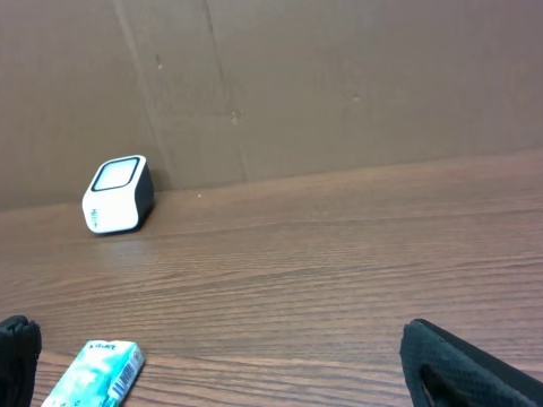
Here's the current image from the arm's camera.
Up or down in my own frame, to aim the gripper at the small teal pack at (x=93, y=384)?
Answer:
down
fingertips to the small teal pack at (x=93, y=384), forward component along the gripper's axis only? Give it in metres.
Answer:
0.131 metres
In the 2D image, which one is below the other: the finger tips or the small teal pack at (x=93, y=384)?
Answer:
the small teal pack at (x=93, y=384)
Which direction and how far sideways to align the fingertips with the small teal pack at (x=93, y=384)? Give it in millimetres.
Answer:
108 millimetres left
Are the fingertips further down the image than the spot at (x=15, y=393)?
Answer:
no
